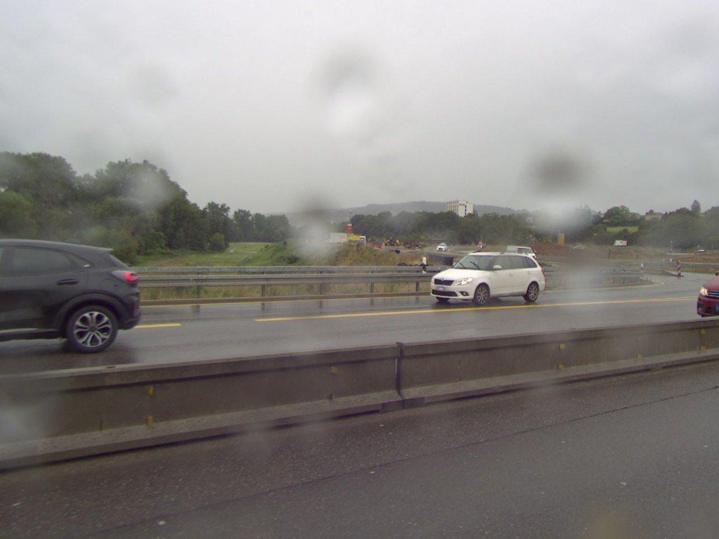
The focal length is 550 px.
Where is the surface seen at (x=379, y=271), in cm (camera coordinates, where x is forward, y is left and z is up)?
(1892, -71, -7)

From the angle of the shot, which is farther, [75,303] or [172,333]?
[172,333]

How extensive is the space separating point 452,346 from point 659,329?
3766 mm

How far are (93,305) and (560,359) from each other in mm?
6179

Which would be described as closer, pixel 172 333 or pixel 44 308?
pixel 44 308

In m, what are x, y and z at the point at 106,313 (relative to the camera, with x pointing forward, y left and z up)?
(7.75, 3.57, -0.59)

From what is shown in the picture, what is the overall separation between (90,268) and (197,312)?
26.7ft

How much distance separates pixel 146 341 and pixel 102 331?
625mm

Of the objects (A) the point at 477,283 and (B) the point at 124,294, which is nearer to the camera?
(B) the point at 124,294

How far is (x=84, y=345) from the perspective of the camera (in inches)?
308

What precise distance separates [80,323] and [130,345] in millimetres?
720

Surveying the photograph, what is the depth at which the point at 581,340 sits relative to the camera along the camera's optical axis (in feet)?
21.5

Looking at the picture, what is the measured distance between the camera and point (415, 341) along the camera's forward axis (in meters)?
5.31

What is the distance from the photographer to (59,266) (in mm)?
7577

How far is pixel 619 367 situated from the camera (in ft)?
23.5

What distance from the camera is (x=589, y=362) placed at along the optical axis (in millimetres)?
6749

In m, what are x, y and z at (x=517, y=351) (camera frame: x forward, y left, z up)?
(6.09, -1.73, -0.87)

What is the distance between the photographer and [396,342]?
525 centimetres

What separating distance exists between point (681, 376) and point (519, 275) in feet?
29.9

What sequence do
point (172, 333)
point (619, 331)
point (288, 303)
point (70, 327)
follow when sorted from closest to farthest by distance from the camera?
point (619, 331)
point (70, 327)
point (172, 333)
point (288, 303)

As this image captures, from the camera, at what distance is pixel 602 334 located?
7.24 meters

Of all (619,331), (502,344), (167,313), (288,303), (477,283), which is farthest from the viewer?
(288,303)

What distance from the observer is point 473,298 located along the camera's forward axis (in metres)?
16.4
